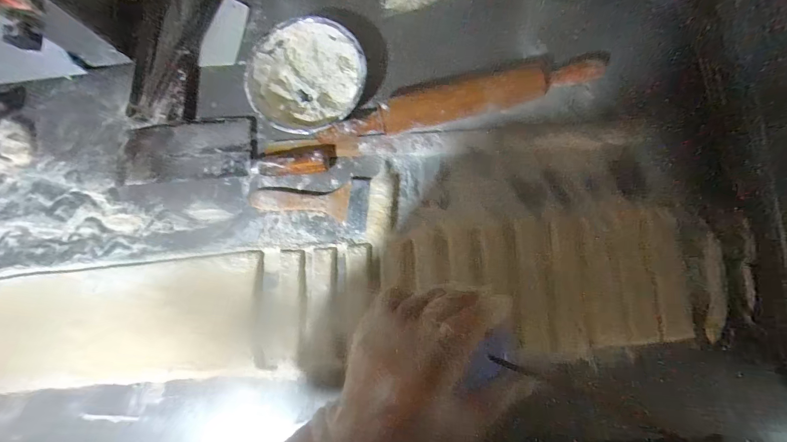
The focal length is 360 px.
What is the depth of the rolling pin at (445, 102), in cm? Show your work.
Opposite edges: (320, 132), (606, 67)
Physical size ≈ 39.4 cm
Apparent size = sqrt((606 - 320)^2 + (132 - 67)^2) = 293 px
Depth = focal length * physical size / apparent size = 360 * 39.4 / 293 = 48.4 cm
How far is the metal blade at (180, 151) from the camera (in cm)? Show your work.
Opposite edges: (121, 156), (256, 146)
Physical size ≈ 19.1 cm
Apparent size = sqrt((256 - 121)^2 + (156 - 146)^2) = 135 px
Depth = focal length * physical size / apparent size = 360 * 19.1 / 135 = 50.9 cm
